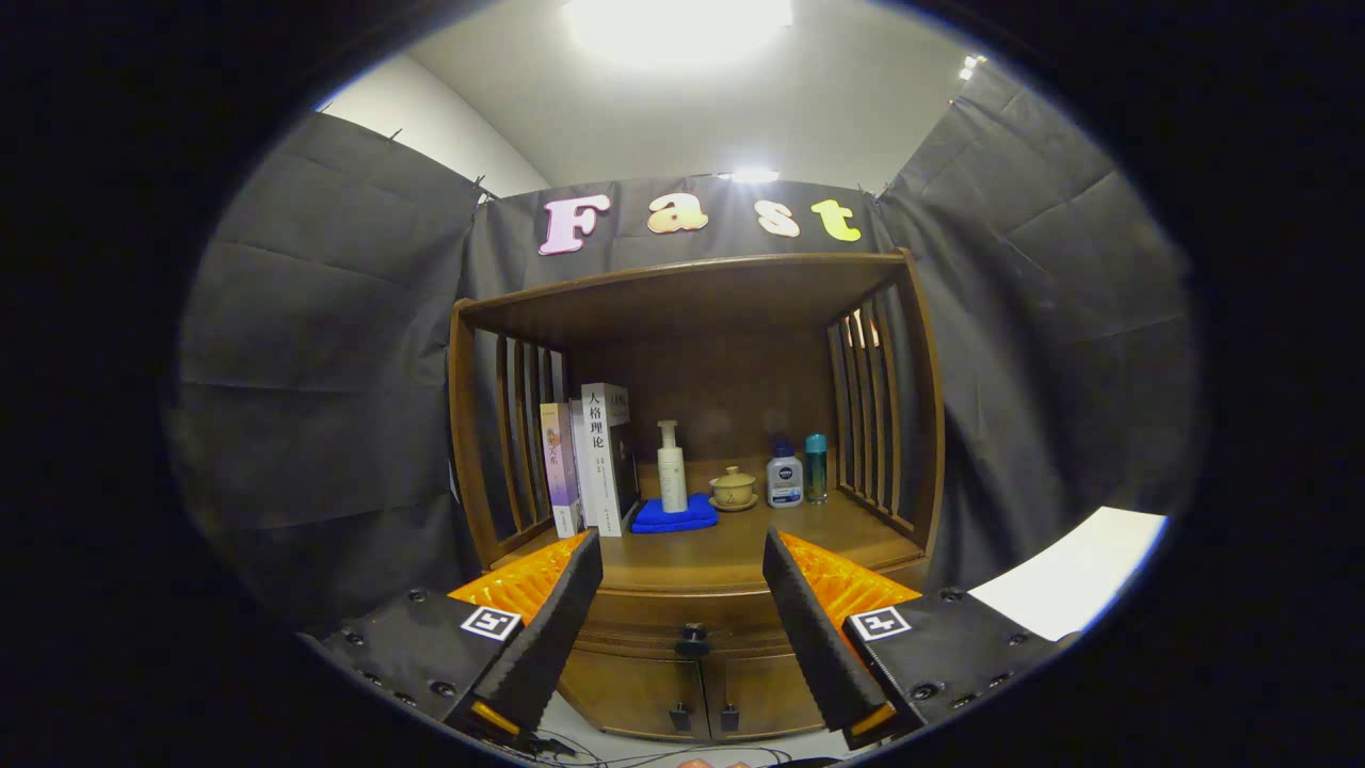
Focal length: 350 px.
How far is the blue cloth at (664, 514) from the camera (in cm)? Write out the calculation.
Real size ~ 12.9 cm
Opposite edges: (634, 518), (715, 509)
Apparent size = sqrt((715 - 634)**2 + (518 - 509)**2) = 81 px
Depth = focal length * real size / apparent size = 350 * 12.9 / 81 = 55.7 cm
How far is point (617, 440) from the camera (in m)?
0.552
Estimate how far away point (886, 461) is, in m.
0.430
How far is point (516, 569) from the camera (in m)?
0.100
